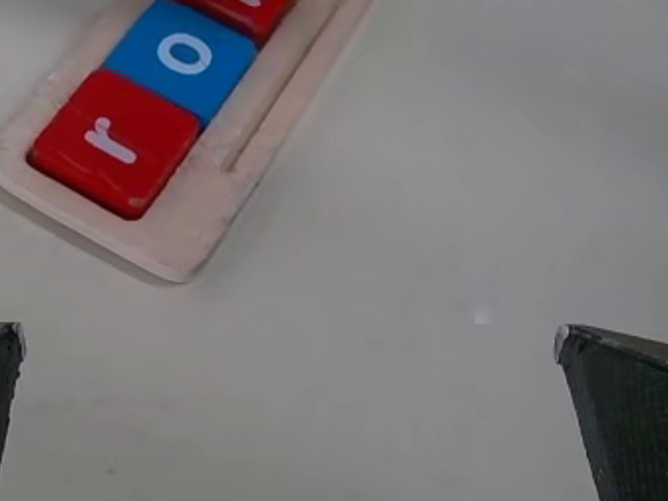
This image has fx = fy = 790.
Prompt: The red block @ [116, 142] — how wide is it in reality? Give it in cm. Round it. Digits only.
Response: 3

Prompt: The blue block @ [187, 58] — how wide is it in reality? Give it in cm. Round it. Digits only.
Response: 3

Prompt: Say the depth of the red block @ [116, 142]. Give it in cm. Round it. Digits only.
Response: 19

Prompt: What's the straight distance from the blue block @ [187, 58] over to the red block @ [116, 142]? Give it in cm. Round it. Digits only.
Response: 3

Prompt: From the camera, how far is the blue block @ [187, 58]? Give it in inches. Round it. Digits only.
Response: 8

